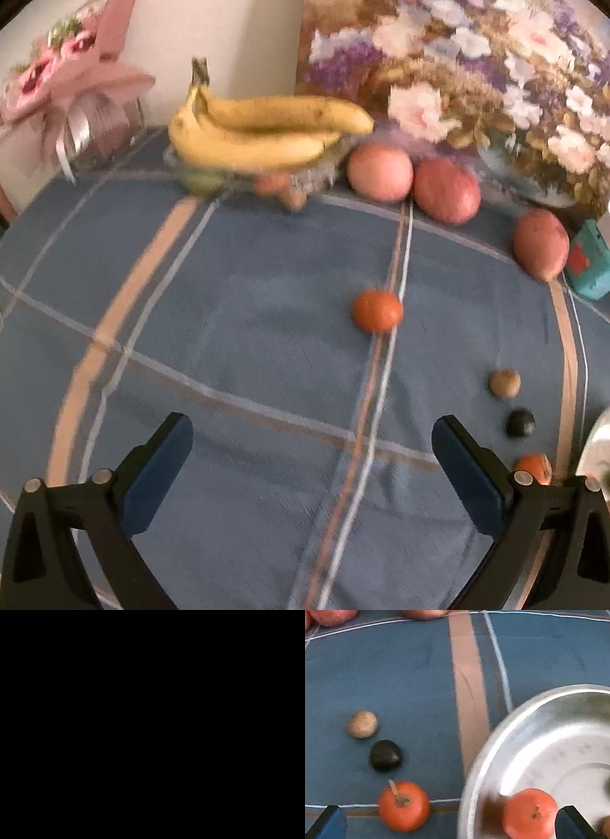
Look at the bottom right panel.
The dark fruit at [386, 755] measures 3cm across.
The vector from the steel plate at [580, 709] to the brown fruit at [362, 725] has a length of 18cm.
